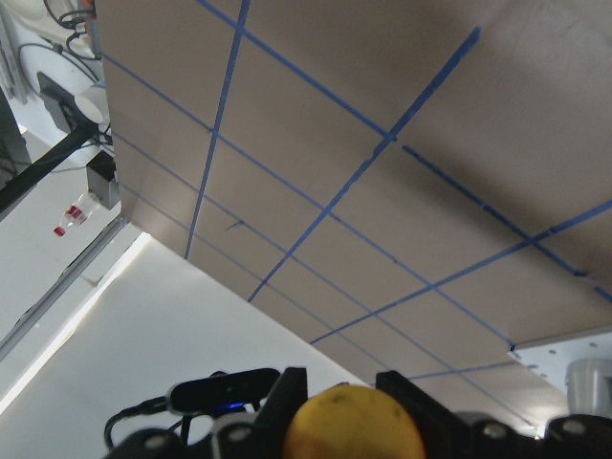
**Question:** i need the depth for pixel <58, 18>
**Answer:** 84.8 cm.

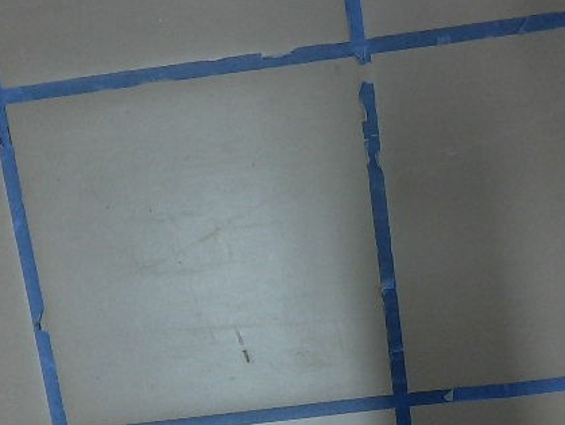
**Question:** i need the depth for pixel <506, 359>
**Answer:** 41.5 cm.

